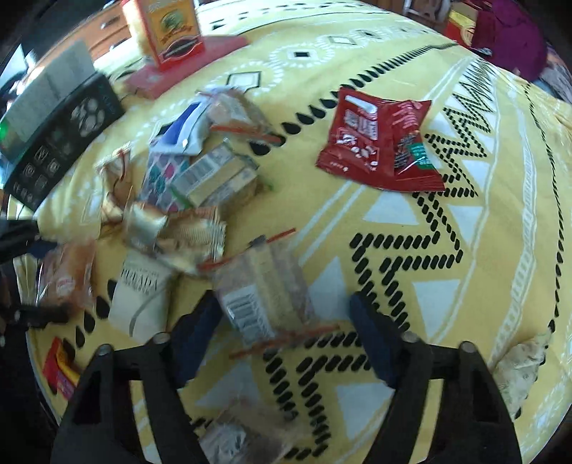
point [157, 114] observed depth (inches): 6.8
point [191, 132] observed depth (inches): 5.3
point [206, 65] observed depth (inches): 8.3
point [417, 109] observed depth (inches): 5.1
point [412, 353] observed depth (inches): 2.4
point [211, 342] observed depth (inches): 4.0
